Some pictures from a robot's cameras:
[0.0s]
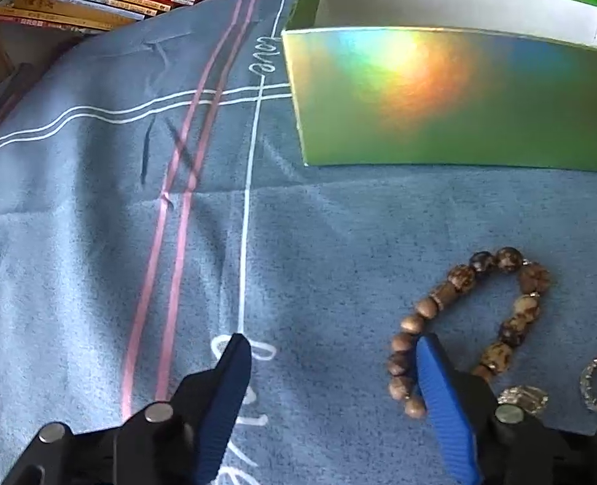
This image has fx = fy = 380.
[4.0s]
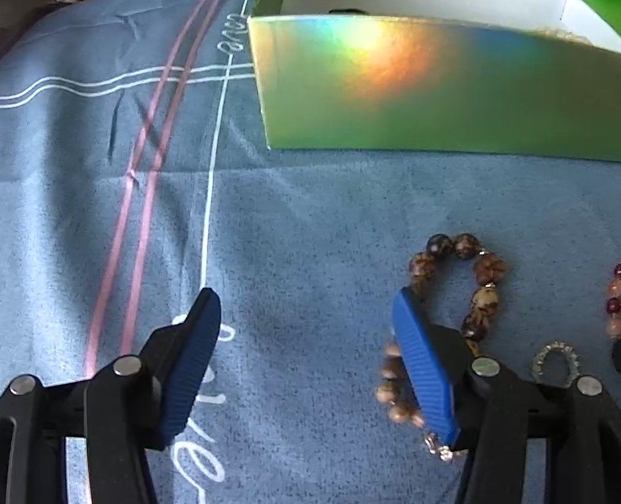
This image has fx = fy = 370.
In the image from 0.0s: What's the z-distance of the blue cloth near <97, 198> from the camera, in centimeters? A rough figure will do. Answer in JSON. {"result_cm": 20}
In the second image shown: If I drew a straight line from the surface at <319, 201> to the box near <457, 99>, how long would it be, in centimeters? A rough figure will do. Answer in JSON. {"result_cm": 8}
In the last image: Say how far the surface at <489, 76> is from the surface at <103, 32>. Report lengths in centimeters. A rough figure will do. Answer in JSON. {"result_cm": 34}
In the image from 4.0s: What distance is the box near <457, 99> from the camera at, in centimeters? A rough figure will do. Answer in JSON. {"result_cm": 15}
